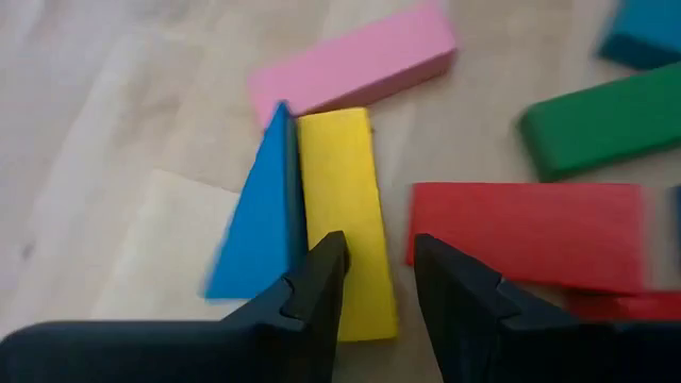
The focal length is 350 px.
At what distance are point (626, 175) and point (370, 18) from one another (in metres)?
0.109

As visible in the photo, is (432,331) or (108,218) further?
(108,218)

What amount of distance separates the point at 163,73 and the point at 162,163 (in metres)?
0.040

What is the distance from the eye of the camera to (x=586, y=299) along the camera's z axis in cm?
9.8

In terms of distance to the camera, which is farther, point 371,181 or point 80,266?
point 80,266

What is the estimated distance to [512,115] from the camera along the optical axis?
125mm

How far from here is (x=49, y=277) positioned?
132 mm

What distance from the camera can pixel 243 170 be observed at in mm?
132

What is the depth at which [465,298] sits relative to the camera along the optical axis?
69mm

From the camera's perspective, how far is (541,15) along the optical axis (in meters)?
0.132

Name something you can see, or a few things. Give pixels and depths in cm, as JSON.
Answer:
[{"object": "red bar", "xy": [527, 234], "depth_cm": 9.9}, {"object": "blue wedge", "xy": [261, 225], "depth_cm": 9.7}, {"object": "yellow block", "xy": [341, 214], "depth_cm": 10.9}]

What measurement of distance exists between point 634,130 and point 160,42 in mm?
182

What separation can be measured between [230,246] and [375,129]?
0.220 feet

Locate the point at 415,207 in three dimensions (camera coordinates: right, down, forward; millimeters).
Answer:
(25, 5, 118)

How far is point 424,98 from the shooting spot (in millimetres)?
130

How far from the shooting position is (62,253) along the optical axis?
0.134 metres

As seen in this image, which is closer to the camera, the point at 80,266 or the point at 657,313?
the point at 657,313

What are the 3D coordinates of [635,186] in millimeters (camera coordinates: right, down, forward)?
(77, -2, 90)
